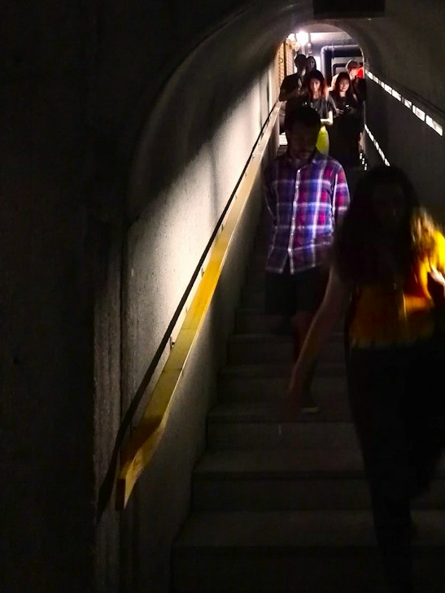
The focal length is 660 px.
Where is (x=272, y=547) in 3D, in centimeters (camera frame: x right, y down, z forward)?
(24, 114, 313)

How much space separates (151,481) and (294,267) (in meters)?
1.47

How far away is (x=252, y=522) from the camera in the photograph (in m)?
3.40

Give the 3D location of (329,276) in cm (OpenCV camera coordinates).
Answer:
(43, -8, 265)

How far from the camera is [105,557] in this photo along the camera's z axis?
242 cm

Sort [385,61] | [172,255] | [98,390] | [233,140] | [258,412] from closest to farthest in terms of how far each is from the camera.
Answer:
1. [98,390]
2. [172,255]
3. [258,412]
4. [233,140]
5. [385,61]

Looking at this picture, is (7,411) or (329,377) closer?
(7,411)

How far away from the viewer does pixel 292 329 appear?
396 cm

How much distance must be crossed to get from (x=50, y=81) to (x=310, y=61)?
6123mm

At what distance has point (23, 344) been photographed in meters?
2.41

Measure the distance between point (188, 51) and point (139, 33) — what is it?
7.1 inches

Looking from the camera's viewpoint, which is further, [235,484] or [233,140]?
[233,140]

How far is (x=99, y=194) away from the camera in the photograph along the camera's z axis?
2352 millimetres

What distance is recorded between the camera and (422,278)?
2531 mm

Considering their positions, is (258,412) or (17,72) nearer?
(17,72)

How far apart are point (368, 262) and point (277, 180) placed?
136 cm

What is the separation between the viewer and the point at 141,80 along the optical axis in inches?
92.1

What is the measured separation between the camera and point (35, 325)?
94.6 inches

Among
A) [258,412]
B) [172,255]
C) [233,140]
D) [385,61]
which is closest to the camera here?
[172,255]

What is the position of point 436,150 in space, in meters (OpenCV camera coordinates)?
(1.71, -1.17, 5.11)

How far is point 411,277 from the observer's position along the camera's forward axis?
252 centimetres

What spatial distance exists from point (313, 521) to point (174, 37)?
234 centimetres

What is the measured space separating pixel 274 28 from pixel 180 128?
7.38 feet
